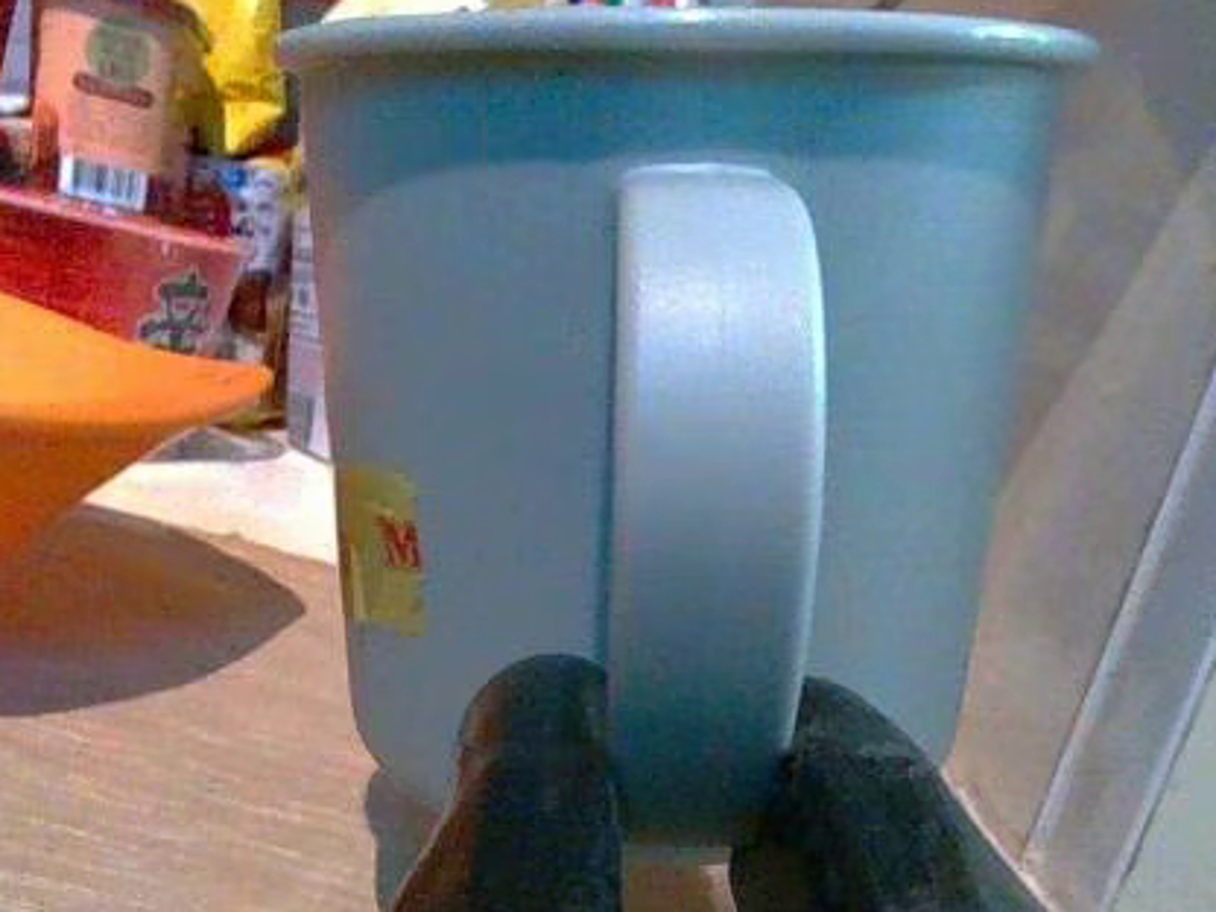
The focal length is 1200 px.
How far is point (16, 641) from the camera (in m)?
0.233
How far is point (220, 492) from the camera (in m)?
0.431
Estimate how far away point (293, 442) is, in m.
0.538
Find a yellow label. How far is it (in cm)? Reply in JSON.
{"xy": [378, 504], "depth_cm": 12.4}
